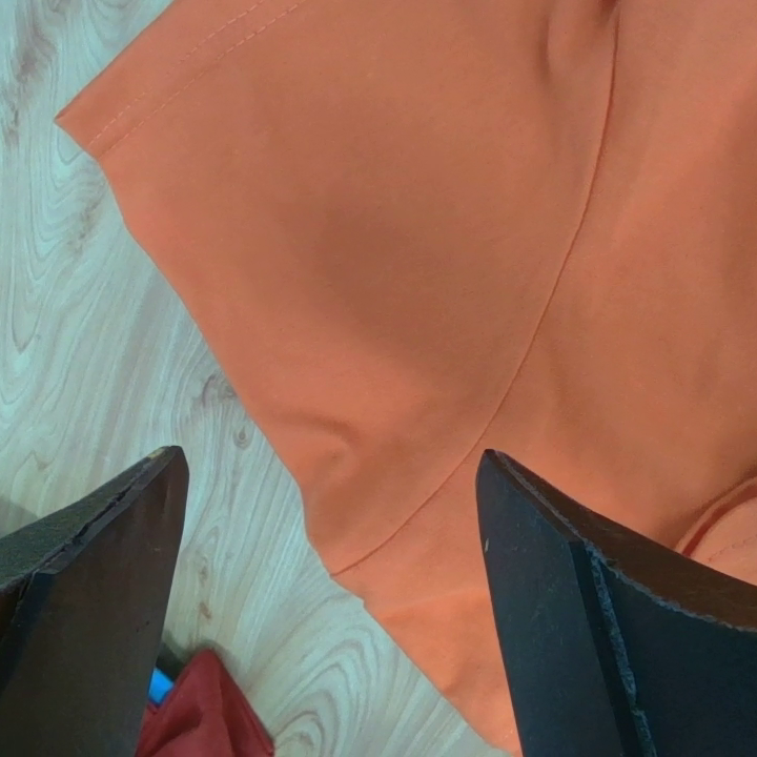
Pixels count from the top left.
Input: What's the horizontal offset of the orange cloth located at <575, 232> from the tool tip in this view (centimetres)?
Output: 6.6 to the right
